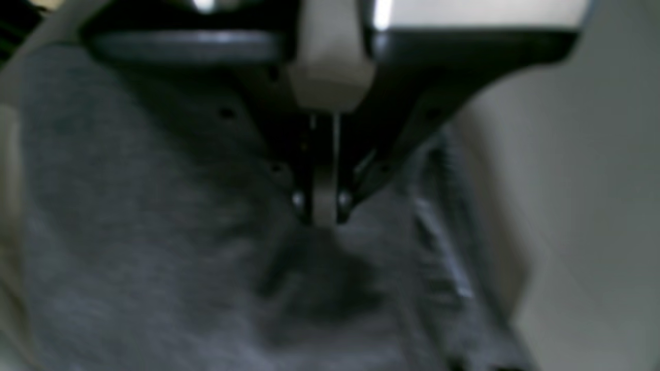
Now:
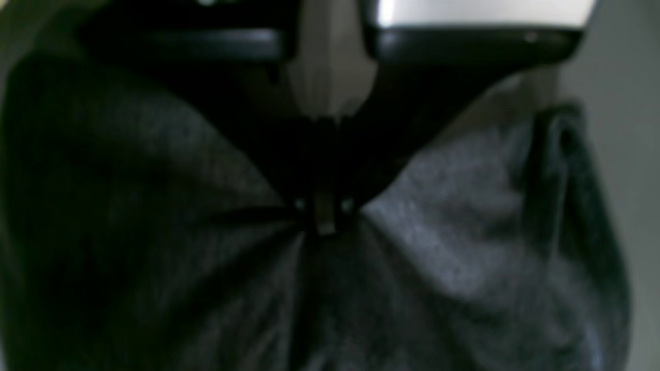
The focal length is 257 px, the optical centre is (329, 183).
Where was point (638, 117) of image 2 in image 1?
[583, 114]
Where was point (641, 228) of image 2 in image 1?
[567, 213]
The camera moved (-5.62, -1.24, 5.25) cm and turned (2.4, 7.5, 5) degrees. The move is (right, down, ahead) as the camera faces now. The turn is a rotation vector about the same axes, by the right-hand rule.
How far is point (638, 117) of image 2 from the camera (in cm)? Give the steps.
In image 1: (583, 114)
Lens distortion: too large to triangulate
Estimated depth ≈ 18.6 cm
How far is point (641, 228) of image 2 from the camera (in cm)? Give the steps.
In image 1: (567, 213)
Lens distortion: too large to triangulate
Estimated depth ≈ 17.6 cm
